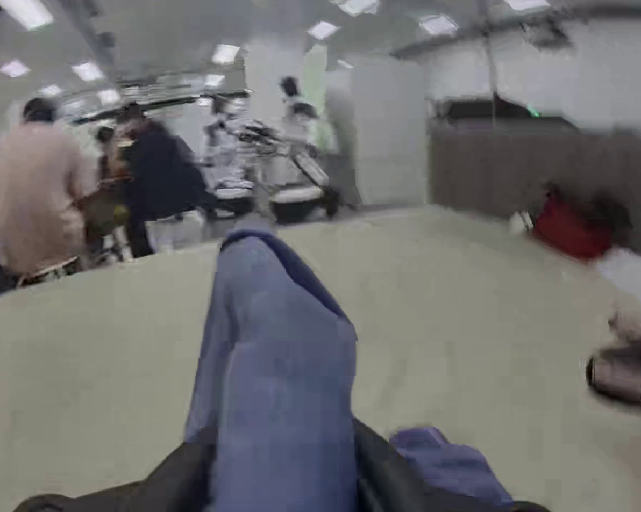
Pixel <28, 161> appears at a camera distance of 795 millimeters.
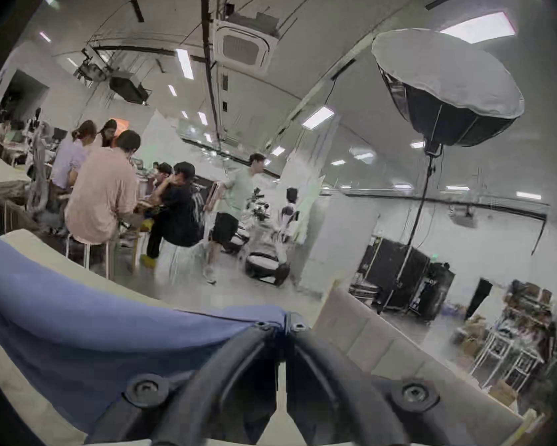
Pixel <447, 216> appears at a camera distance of 4623 millimeters.
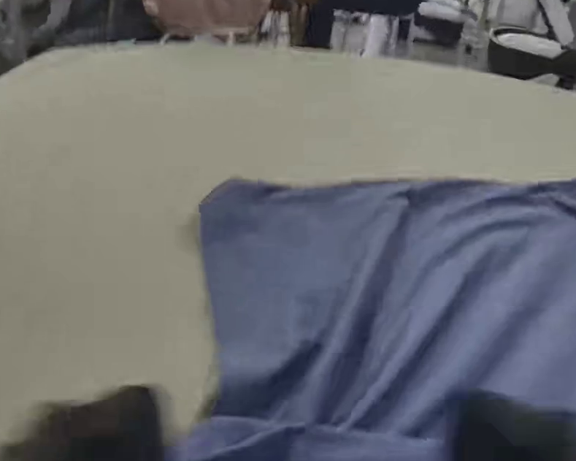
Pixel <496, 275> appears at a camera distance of 333 millimeters.
